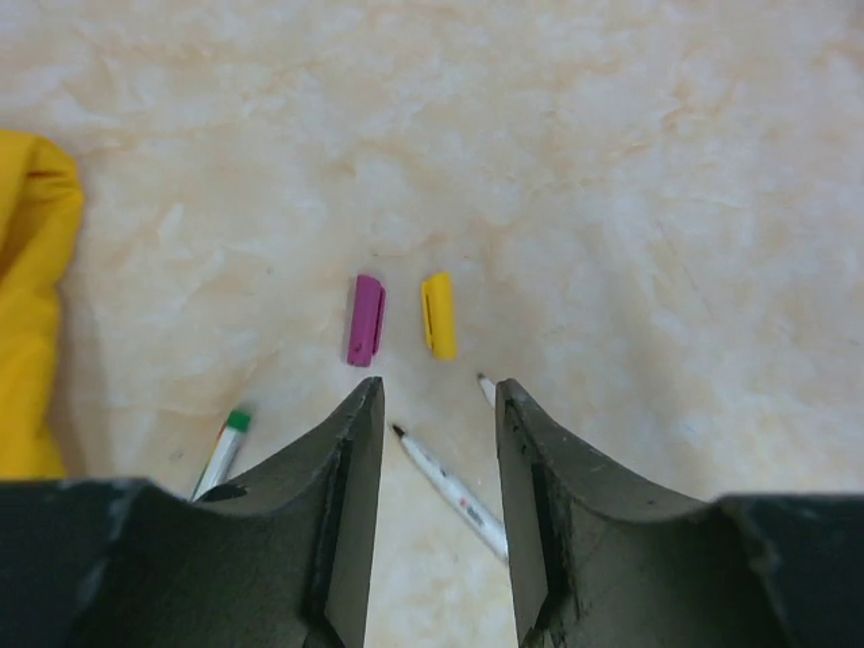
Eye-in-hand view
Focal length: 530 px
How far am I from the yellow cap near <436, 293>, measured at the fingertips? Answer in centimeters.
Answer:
The separation between the fingertips and the yellow cap near <436, 293> measures 11.0 centimetres.
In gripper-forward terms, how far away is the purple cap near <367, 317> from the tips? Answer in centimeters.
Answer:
The gripper's remaining advance to be level with the purple cap near <367, 317> is 7.7 centimetres.
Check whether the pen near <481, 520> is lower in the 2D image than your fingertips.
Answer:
Yes.
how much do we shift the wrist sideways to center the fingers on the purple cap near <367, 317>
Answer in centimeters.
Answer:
To line the gripper up with the purple cap near <367, 317>, it needs to move 3.4 centimetres to the left.
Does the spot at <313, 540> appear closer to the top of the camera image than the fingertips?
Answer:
No.
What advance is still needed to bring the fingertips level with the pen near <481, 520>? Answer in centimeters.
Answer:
Along where the gripper points, the separation between its tips and the pen near <481, 520> is 0.6 centimetres.
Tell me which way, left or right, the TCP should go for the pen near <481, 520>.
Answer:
Relative to the end effector, the pen near <481, 520> falls on the right.
